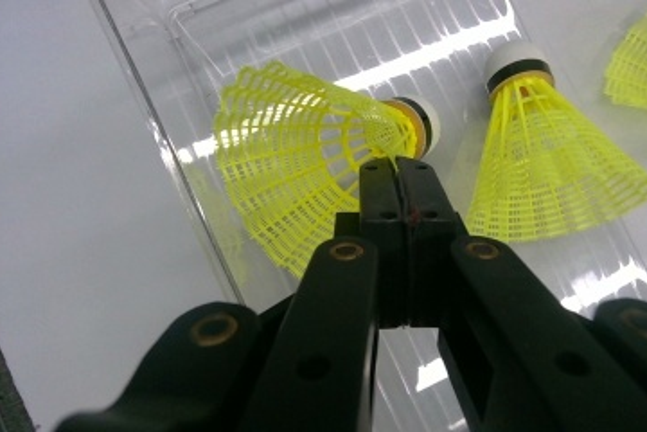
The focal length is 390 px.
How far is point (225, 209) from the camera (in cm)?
16.8
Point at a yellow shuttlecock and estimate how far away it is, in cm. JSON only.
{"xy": [558, 198], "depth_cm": 16.8}
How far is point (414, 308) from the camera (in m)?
0.088
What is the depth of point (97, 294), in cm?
16.2
